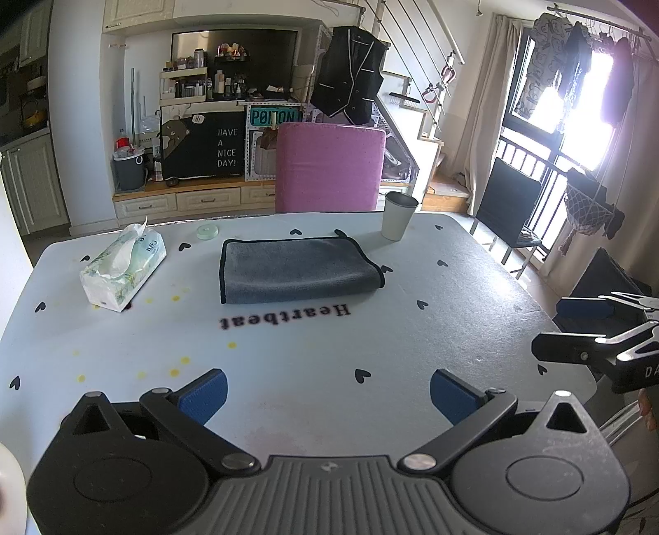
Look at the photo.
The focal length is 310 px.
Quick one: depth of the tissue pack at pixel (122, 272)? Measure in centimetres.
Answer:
44
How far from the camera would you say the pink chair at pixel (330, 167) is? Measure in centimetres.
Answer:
193
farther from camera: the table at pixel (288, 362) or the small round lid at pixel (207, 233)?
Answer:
small round lid
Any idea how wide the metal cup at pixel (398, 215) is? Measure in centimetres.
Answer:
7
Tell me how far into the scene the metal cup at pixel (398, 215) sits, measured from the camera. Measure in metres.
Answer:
0.68
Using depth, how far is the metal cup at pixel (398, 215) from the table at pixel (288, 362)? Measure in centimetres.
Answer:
44
